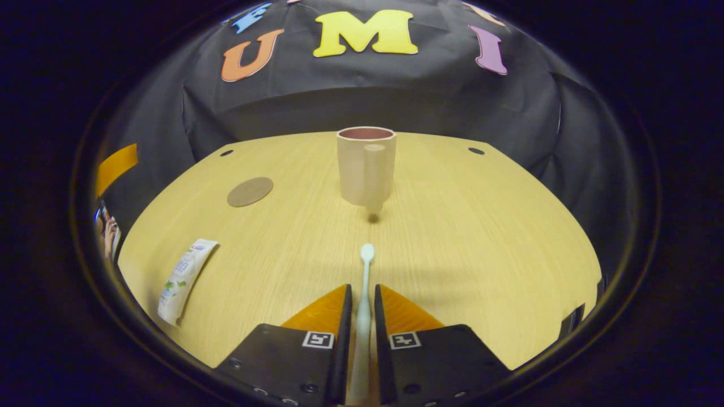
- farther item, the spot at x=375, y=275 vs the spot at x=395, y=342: the spot at x=375, y=275
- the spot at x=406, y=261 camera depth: 7.3 inches
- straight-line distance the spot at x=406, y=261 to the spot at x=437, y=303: 2.5 inches
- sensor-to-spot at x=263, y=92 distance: 18.1 inches
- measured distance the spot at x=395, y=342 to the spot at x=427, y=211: 8.4 inches
